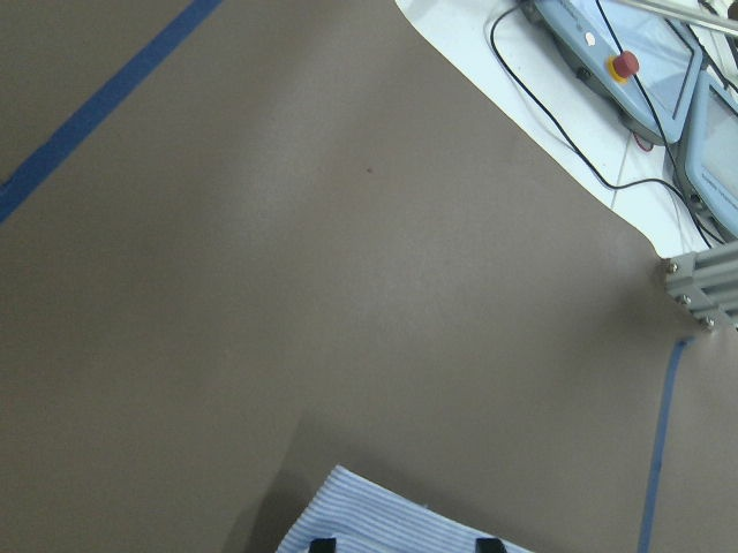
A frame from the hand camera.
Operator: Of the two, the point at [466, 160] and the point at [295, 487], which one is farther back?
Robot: the point at [466, 160]
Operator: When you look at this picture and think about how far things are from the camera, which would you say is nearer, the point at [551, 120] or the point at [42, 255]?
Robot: the point at [42, 255]
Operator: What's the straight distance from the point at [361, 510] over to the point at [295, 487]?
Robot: 4cm
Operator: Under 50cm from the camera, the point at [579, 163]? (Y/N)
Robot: N
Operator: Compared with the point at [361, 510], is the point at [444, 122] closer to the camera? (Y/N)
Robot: N
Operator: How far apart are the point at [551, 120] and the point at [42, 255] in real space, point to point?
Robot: 53cm
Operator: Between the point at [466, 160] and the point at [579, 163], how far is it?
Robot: 31cm
